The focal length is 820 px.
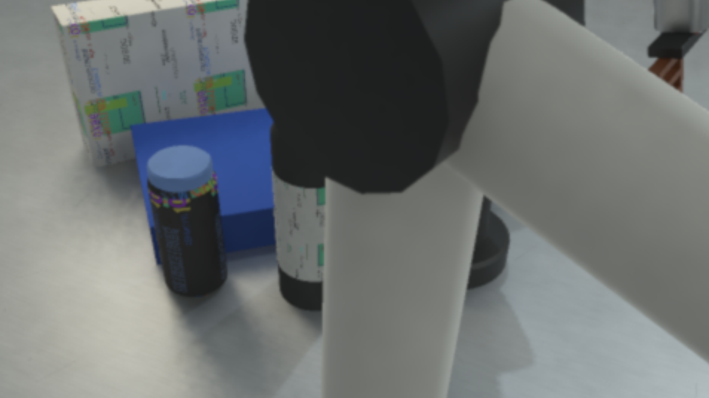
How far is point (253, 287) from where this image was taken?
84.1cm

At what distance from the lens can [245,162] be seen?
36.76 inches

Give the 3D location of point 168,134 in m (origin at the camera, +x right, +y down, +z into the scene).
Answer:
(-0.217, -0.074, 0.979)

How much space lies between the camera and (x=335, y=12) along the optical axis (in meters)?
0.236

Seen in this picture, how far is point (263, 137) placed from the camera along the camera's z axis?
977mm

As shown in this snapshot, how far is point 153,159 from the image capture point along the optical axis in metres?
0.764

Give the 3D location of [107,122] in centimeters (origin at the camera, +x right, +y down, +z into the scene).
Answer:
(-28.9, -8.8, 98.5)

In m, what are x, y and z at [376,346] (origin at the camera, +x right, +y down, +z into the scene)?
(0.009, 0.060, 0.326)

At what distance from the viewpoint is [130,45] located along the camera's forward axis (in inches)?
37.29

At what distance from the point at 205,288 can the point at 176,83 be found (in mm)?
297

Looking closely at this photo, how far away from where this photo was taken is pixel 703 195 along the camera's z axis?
0.215m

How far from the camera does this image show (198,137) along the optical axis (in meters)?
0.975

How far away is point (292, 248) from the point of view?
0.773 metres
